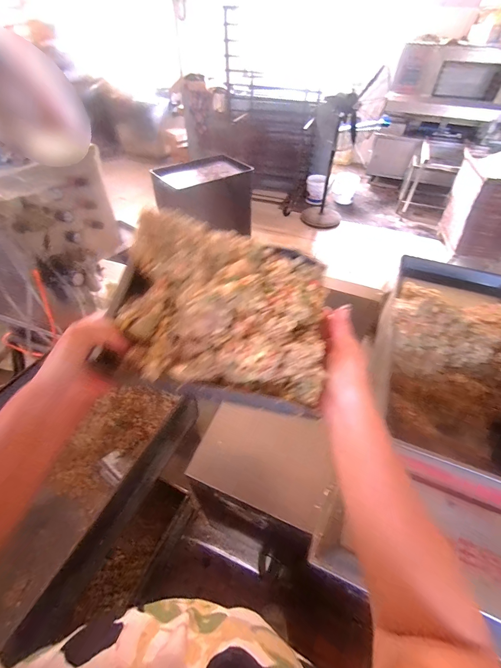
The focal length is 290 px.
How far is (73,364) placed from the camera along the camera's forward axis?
297 millimetres

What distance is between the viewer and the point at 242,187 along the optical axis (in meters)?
2.32

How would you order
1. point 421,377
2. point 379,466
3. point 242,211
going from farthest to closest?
1. point 242,211
2. point 421,377
3. point 379,466

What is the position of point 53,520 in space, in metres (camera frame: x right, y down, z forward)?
(-0.506, 0.477, 0.737)

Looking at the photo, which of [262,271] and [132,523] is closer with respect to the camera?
[262,271]

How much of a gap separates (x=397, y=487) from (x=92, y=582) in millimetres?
784

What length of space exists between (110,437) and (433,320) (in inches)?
34.36

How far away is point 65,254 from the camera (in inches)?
39.65

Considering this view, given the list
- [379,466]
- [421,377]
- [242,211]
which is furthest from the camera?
[242,211]

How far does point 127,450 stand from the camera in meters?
0.84

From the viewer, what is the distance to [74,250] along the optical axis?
1050 millimetres

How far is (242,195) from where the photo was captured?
233.0 cm

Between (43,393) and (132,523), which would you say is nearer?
(43,393)

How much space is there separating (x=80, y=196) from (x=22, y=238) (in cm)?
32.2

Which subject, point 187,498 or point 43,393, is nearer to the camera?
point 43,393

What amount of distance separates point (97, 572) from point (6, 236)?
894 mm

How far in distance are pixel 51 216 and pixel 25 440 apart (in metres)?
0.97

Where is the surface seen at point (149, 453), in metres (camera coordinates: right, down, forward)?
(-0.250, 0.295, 0.709)

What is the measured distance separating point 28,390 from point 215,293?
21.2 centimetres

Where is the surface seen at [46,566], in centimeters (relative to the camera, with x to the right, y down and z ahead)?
(-48.8, 55.6, 68.8)

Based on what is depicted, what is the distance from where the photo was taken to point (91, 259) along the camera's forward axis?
44.67 inches

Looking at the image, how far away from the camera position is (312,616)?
36.04 inches

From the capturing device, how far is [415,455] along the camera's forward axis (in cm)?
37.5
